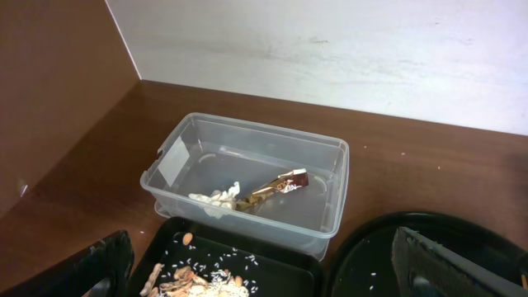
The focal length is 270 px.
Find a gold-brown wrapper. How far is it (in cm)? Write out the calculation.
Pixel: (290, 181)
Opposite edges: (237, 202), (307, 175)
Size in the image = √((307 − 237)² + (202 − 175)²) = 75 px
Actual size ≈ 13.9 cm
Distance = focal length × actual size / size in the image = 270 × 13.9 / 75 = 50.0 cm
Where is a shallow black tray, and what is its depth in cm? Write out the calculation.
Pixel: (286, 275)
Opposite edges: (143, 257), (312, 257)
Size in the image = 312 − 143 = 169 px
Actual size ≈ 26.4 cm
Distance = focal length × actual size / size in the image = 270 × 26.4 / 169 = 42.2 cm
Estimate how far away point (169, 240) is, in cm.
45.8
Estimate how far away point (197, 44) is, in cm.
66.6
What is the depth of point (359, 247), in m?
0.440
